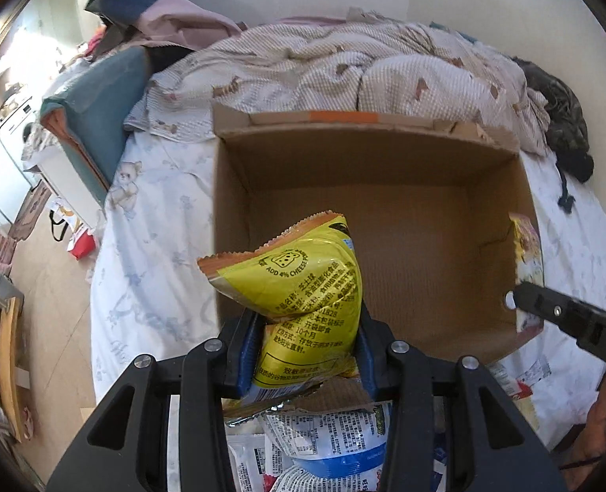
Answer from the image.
Is point [213, 113] further away from the camera than point [421, 88]? Yes or no?
no
How far is point [430, 367] to point [363, 151]?
16.1 centimeters
Along the viewing direction, how far away is point [430, 367]?
6.3 centimeters
Range to point [505, 198]?
18.9 centimeters
What's the z-distance of point [393, 115] from the camera?
30.6 centimeters
